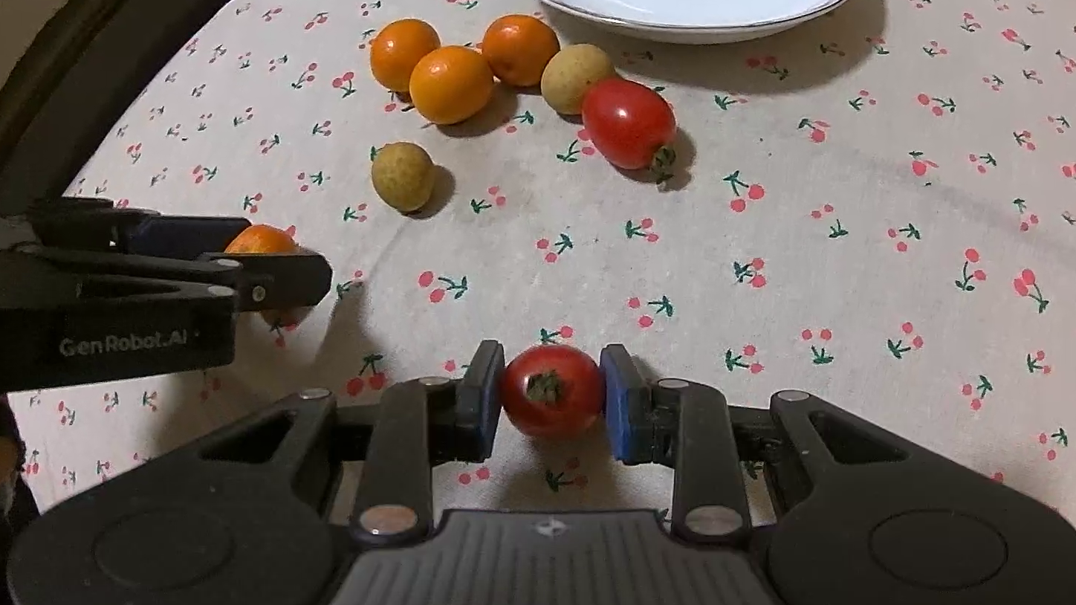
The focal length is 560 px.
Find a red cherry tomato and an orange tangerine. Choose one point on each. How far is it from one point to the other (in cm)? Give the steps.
Red cherry tomato: pixel (551, 390), depth ≈ 12.7 cm
Orange tangerine: pixel (397, 47), depth ≈ 23.2 cm
Difference in the image plane ≈ 13.7 cm
Depth difference = 23.2 − 12.7 = 10.5 cm
Distance = √(difference in the image plane² + depth difference²) = √(13.7² + 10.5²) = 17.3 cm
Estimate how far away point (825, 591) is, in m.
0.042
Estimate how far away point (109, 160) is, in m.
0.278
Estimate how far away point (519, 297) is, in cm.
19.3
